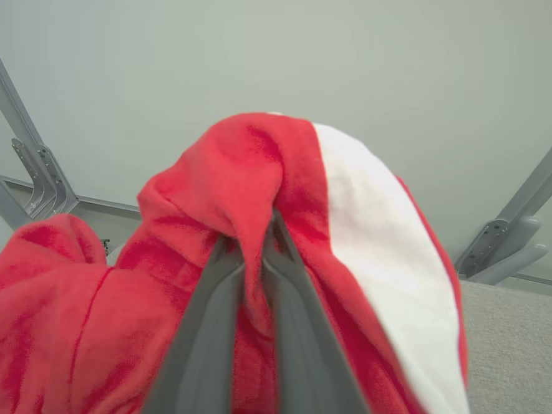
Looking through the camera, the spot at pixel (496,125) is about 0.472 m away.
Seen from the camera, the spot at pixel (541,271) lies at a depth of 0.675 m.
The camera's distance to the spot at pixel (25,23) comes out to 0.466 m.
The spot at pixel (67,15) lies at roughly 0.451 m from the camera.
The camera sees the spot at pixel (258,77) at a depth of 0.478 m.
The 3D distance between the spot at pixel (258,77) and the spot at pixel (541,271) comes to 0.701 m.
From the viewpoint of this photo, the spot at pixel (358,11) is 0.398 m away.
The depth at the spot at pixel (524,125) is 0.464 m.
